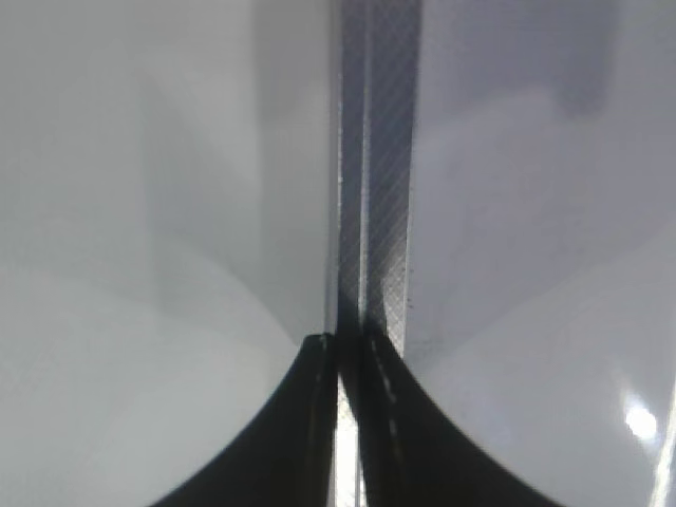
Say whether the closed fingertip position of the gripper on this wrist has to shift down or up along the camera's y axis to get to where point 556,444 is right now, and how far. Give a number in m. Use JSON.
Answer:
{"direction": "down", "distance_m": 0.023}

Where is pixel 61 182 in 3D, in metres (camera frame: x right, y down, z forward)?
(-0.060, -0.012, 0.114)

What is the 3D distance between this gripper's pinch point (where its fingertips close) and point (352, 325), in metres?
0.015

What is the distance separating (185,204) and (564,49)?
9.1 centimetres

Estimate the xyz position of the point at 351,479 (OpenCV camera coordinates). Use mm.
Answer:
(4, 65, 139)

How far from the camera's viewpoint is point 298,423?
0.080 meters

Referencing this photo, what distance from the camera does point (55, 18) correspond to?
0.105 metres

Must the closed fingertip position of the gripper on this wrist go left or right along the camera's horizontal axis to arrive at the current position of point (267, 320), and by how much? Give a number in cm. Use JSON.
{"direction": "left", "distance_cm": 2.0}

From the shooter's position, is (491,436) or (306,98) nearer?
(306,98)

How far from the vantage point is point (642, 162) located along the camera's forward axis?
12.5cm

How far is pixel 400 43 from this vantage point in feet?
0.362

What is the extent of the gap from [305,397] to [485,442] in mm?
78

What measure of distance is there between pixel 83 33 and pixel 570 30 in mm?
102

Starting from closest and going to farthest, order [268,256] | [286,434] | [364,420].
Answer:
[286,434], [364,420], [268,256]

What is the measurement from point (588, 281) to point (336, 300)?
0.065m

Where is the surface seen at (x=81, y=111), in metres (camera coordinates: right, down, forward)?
(-0.054, -0.026, 0.111)

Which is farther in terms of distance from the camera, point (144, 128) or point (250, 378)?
point (250, 378)

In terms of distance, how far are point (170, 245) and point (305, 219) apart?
1.26 inches

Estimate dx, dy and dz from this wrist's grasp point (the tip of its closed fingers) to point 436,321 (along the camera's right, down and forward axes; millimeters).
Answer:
(22, -14, 11)

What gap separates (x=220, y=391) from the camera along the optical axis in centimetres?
13.5

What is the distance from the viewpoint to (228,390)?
13.5 centimetres

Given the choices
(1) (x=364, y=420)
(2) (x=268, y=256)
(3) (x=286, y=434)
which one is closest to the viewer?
(3) (x=286, y=434)

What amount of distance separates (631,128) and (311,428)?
0.100 metres

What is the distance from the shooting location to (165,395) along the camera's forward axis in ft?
0.437

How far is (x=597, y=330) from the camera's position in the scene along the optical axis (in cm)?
13.8

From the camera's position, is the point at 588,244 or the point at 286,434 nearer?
the point at 286,434

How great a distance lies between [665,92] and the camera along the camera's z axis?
4.76 inches
